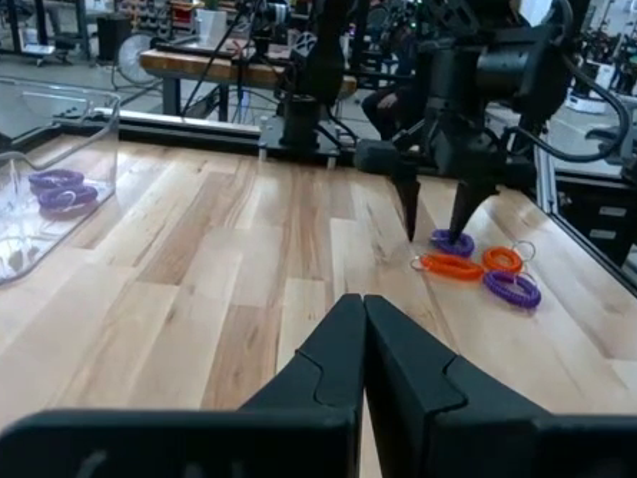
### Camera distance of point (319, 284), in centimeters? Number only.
41.9

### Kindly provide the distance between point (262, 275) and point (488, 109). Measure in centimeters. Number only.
27.4

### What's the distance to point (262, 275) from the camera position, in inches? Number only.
16.6

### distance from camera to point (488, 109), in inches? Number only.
17.9

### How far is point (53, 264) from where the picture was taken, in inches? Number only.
15.7

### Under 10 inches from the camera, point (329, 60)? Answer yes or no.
no

